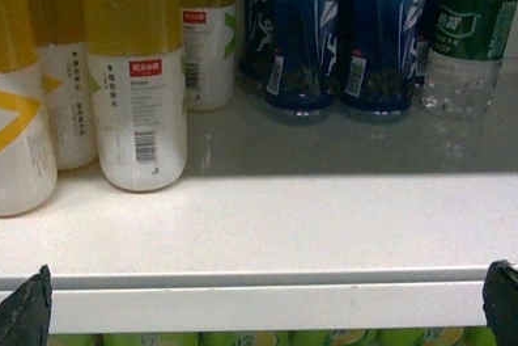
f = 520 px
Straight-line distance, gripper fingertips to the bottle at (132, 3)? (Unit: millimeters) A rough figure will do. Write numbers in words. Two hundred sixty-five millimetres
